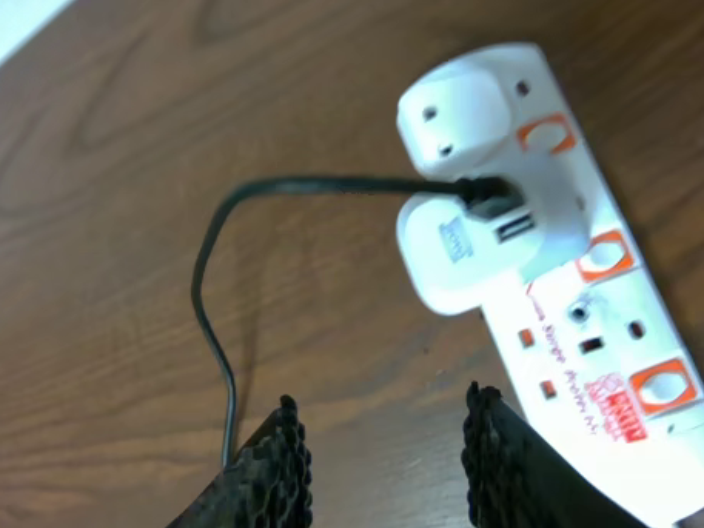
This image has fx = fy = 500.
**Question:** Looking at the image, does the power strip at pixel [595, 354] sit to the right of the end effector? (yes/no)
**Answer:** yes

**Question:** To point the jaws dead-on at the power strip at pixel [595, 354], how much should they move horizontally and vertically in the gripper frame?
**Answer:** right by 0.088 metres, down by 0.043 metres

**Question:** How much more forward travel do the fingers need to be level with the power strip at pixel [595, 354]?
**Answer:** 0.092 metres

